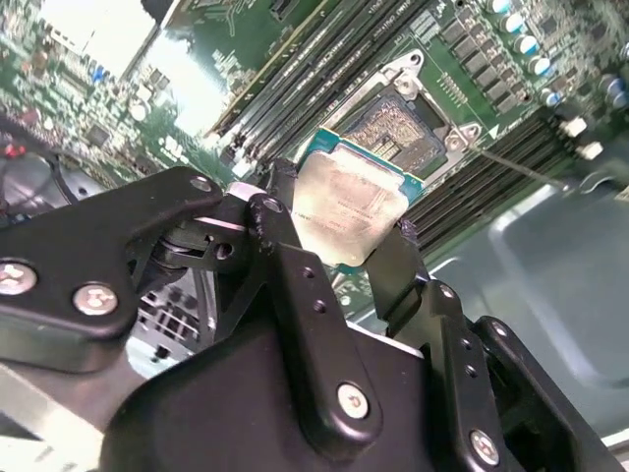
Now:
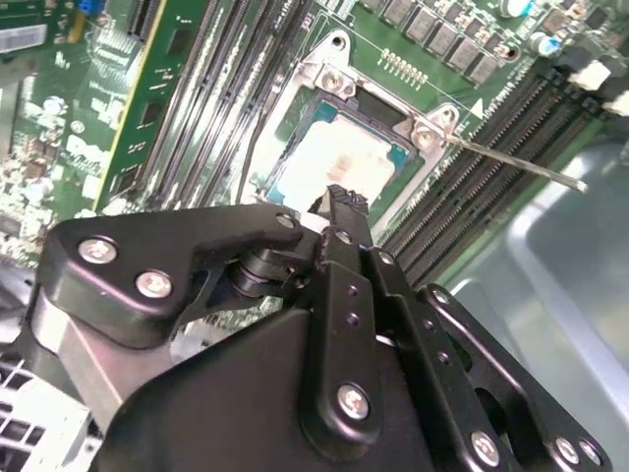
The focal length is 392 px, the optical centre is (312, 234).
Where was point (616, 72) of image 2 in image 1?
[589, 127]
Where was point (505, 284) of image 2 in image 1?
[483, 263]
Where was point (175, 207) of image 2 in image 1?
[250, 152]
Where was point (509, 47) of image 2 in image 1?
[526, 93]
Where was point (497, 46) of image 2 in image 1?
[519, 91]
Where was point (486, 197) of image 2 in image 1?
[482, 197]
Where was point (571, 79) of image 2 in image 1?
[562, 125]
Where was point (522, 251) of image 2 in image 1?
[499, 244]
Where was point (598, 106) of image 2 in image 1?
[573, 148]
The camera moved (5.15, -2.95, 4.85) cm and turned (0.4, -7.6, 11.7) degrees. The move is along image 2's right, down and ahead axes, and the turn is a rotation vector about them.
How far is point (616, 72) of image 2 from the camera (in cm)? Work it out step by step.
In image 1: (589, 127)
Lens distortion: small
With the camera's turn undone = (589, 127) rotated by (-0.4, 7.6, -11.7) degrees = (643, 53)
Parallax in x = 643 − 616 = 27 px
Pixels from centre = 643 − 312 = 331 px
Depth = (focal length × move right − pixels from centre × move ahead) ÷ parallax = (392 × 5.15 − 331 × 4.85) ÷ 27 = (2018.8 − 1605.35) ÷ 27 = 413.45 ÷ 27 = 15.3 cm
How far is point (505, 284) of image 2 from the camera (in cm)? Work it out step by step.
In image 1: (483, 263)
Lens distortion: small
With the camera's turn undone = (483, 263) rotated by (-0.4, 7.6, -11.7) degrees = (552, 225)
Parallax in y = 225 − 284 = -59 px
Pixels from centre = 225 − 234 = -9 px
Depth = (focal length × move down − pixels from centre × move ahead) ÷ parallax = (392 × (-2.95) − (-9) × 4.85) ÷ (-59) = (-1156.4 − (-43.65)) ÷ (-59) = -1112.75 ÷ (-59) = 18.9 cm
